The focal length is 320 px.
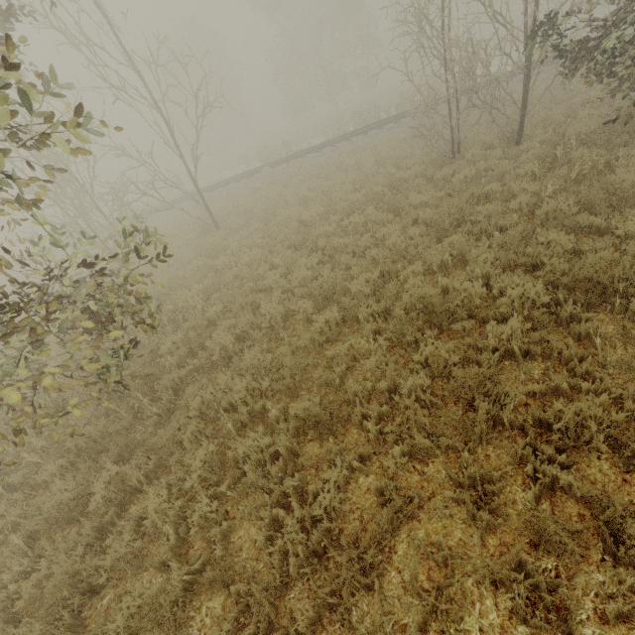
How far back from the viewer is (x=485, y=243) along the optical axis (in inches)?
256

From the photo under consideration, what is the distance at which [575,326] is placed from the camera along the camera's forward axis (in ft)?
13.9

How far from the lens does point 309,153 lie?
20609 millimetres

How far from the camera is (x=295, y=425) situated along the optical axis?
182 inches

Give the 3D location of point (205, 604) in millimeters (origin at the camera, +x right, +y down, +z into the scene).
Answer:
(-1202, 3094, 3420)

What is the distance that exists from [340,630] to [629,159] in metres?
10.1

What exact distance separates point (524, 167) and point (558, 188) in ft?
5.67

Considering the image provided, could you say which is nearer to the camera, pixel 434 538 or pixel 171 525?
pixel 434 538

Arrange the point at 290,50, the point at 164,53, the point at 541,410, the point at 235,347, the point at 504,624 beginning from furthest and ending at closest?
the point at 164,53 → the point at 290,50 → the point at 235,347 → the point at 541,410 → the point at 504,624

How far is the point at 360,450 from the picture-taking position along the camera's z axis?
4195 mm

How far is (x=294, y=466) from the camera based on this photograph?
432 cm

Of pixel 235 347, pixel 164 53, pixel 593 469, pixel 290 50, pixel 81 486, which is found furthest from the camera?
pixel 164 53

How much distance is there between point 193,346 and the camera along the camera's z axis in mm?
7305

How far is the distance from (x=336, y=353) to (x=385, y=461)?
214cm

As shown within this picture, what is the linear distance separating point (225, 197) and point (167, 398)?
16914 mm

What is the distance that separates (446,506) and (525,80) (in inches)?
481

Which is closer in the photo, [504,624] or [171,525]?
[504,624]

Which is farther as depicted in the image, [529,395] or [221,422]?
[221,422]

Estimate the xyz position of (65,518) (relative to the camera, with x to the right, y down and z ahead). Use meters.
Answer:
(-3.77, 3.01, 4.75)

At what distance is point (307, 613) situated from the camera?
9.50ft

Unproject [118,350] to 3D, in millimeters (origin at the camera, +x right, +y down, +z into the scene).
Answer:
(-3006, 502, 4797)

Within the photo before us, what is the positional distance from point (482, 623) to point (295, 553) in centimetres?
169
